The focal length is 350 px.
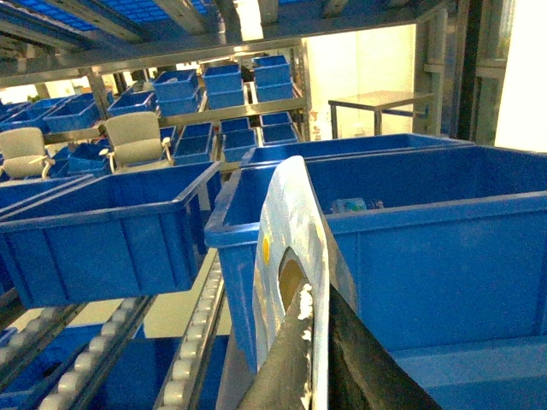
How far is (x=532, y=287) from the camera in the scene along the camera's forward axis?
1.171 ft

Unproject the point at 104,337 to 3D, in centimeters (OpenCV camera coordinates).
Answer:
(-26.5, 19.0, 51.8)

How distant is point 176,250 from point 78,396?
24.8 cm

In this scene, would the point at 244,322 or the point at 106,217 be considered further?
the point at 106,217

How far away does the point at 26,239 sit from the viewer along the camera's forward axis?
57.5 centimetres

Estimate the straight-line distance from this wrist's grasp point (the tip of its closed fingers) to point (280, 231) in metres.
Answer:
0.043

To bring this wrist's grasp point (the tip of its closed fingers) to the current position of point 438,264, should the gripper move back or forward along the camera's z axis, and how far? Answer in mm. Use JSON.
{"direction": "forward", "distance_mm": 240}

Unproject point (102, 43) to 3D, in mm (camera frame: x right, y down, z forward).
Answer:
(-435, -415, 837)

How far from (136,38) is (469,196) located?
0.825m

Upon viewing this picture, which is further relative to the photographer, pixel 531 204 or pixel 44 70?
pixel 44 70

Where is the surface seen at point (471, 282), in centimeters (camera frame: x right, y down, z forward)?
(19.5, 7.1, 35.0)

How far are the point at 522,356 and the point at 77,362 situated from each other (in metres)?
0.547

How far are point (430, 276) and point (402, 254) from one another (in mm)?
41

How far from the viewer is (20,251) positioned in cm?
58.4

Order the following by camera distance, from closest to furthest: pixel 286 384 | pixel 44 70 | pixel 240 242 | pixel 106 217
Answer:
1. pixel 286 384
2. pixel 240 242
3. pixel 106 217
4. pixel 44 70

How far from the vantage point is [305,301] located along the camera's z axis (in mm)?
84

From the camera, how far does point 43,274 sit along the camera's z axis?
601 millimetres

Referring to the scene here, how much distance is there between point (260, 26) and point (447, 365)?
798mm

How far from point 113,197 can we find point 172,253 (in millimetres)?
482

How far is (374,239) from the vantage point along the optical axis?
0.326 metres

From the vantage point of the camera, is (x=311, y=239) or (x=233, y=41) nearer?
(x=311, y=239)

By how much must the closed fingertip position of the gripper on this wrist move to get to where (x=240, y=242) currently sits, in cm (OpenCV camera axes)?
(-4.4, 0.4, 20.9)

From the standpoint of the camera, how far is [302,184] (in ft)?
0.380

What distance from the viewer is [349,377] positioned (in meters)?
0.067

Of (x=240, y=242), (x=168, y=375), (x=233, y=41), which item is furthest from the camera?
(x=233, y=41)

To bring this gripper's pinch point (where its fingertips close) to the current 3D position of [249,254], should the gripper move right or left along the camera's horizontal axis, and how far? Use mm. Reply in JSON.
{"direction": "left", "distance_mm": 38}

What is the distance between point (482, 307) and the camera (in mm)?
361
